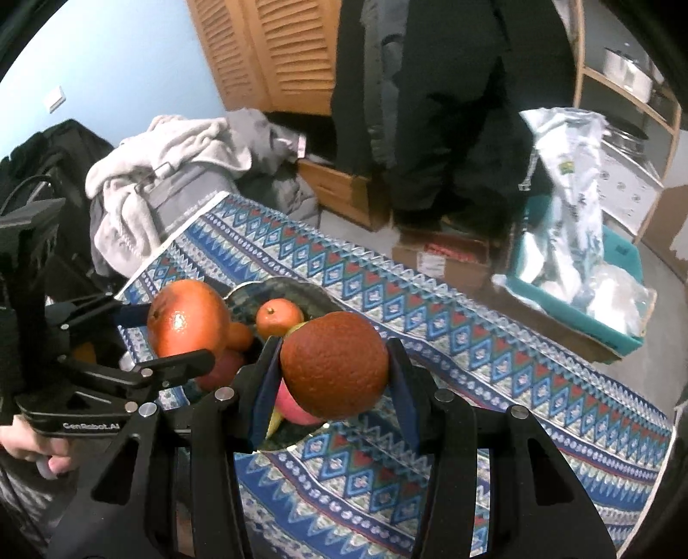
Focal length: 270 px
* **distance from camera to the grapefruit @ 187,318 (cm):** 15.2
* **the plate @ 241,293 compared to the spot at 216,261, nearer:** plate @ 241,293
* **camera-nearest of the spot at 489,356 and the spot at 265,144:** spot at 489,356
